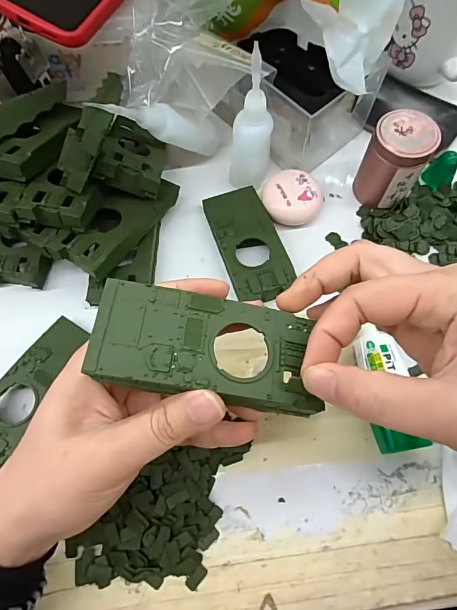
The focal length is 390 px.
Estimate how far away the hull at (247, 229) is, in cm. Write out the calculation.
Edges: (229, 191), (272, 300)
Real size ≈ 9.2 cm
Apparent size = √((272 − 229)² + (300 − 191)²) = 117 px
Distance from the camera = focal length × real size ÷ apparent size = 390 × 9.2 ÷ 117 = 30.7 cm
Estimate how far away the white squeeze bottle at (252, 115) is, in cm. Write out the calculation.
Edges: (256, 41), (242, 187)
Real size ≈ 11.1 cm
Apparent size = √((256 − 242)² + (187 − 41)²) = 147 px
Distance from the camera = focal length × real size ÷ apparent size = 390 × 11.1 ÷ 147 = 29.4 cm
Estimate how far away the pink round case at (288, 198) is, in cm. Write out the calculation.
Edges: (261, 198), (323, 198)
Real size ≈ 5.1 cm
Apparent size = 323 − 261 = 62 px
Distance from the camera = focal length × real size ÷ apparent size = 390 × 5.1 ÷ 62 = 32.1 cm
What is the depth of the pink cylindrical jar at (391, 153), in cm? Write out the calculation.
Edges: (418, 110), (377, 208)
Real size ≈ 8.3 cm
Apparent size = √((418 − 377)² + (208 − 110)²) = 106 px
Distance from the camera = focal length × real size ÷ apparent size = 390 × 8.3 ÷ 106 = 30.5 cm
